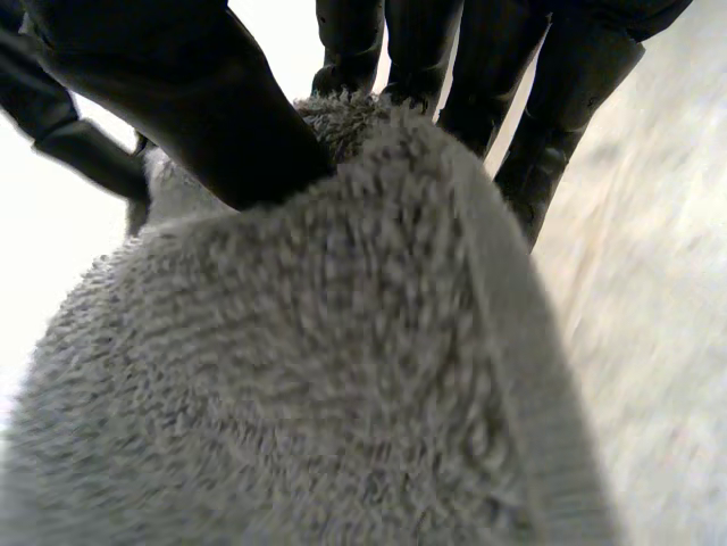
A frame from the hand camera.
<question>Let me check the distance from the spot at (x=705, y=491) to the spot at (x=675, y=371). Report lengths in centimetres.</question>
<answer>13 centimetres</answer>
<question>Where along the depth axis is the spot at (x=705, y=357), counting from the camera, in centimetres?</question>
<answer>52 centimetres</answer>
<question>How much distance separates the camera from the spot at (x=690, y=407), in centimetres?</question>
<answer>50 centimetres</answer>
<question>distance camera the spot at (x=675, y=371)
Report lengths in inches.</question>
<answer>21 inches</answer>
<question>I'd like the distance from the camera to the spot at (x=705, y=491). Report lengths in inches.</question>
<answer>18 inches</answer>
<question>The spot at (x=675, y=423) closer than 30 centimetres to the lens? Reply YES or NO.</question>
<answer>NO</answer>
